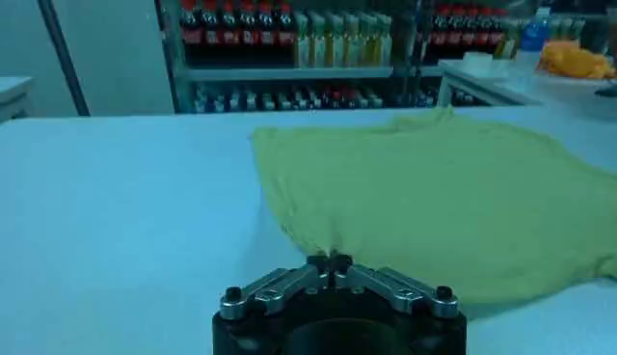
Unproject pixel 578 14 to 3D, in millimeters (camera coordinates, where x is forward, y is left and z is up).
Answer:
(1557, -1323, 818)

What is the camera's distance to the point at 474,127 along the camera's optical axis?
23.65 inches

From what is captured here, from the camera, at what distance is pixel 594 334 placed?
0.250 m

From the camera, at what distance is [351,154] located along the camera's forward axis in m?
0.484

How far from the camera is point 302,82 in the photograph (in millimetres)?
1560

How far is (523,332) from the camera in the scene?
0.248 meters

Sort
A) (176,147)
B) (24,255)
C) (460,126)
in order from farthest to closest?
(460,126)
(176,147)
(24,255)

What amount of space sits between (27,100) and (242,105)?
0.705 m

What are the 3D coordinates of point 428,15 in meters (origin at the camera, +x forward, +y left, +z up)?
(1.211, -0.456, 0.635)

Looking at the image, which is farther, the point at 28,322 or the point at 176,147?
the point at 176,147

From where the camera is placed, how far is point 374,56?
136.7 cm

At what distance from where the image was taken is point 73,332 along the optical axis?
23.8 cm

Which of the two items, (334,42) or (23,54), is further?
(23,54)

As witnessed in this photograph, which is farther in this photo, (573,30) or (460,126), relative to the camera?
(573,30)

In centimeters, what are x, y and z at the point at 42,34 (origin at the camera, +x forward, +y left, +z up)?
(157.5, 132.7, 73.3)

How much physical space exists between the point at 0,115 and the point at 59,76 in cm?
116.8

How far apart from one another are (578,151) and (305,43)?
3.340ft

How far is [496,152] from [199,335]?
1.676 ft

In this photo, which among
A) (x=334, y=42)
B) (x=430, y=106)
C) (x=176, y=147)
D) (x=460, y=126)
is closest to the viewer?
(x=176, y=147)

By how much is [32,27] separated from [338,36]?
150.6cm

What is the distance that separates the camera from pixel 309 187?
40.6 cm

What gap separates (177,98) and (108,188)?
0.896 meters

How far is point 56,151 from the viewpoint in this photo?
484 millimetres
